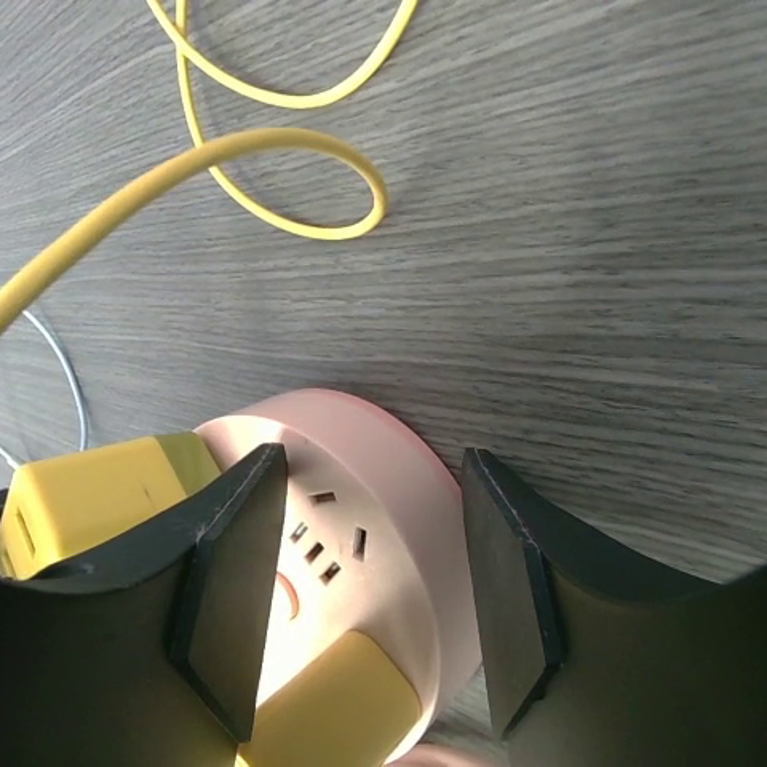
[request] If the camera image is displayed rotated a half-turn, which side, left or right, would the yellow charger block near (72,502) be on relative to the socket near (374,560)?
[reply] right
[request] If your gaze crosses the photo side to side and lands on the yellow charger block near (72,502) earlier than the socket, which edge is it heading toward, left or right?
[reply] right
